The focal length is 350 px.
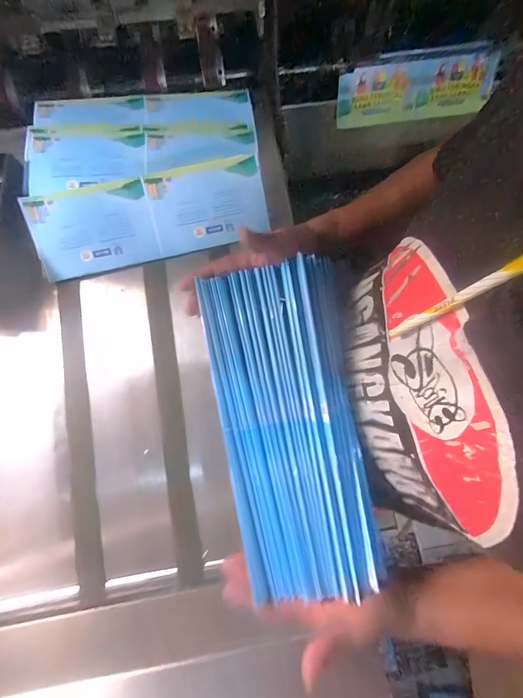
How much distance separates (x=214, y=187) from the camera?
1.534 feet

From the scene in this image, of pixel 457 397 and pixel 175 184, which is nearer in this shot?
pixel 457 397

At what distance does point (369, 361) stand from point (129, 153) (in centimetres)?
42.4

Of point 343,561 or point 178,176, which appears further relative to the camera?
point 178,176

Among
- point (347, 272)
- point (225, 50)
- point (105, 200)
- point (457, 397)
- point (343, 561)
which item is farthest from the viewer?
point (225, 50)

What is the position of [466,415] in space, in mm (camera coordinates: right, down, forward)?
(126, 41, 217)

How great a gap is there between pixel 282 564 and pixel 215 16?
2.191 ft

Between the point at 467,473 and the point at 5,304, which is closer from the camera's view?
the point at 467,473

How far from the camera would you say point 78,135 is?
0.480 m

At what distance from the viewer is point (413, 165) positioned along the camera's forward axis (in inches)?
15.21

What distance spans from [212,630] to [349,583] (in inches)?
9.69

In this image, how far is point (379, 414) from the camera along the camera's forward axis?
0.993 ft

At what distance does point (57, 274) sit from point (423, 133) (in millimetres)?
748

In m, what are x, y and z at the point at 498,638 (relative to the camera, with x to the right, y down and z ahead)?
(0.200, 0.244, 0.297)

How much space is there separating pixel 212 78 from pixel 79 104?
0.201 meters

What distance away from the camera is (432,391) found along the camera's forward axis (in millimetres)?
242

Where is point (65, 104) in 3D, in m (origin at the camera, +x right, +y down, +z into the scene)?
(-0.279, -0.348, 0.501)

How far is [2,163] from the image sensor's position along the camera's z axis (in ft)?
1.538

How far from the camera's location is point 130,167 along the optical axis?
47.0 centimetres

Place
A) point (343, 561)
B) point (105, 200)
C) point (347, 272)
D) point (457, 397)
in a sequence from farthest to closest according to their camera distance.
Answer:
point (105, 200) → point (347, 272) → point (343, 561) → point (457, 397)

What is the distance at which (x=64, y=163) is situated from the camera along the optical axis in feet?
1.542

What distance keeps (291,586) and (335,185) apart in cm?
75.4

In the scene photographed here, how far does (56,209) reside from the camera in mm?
451
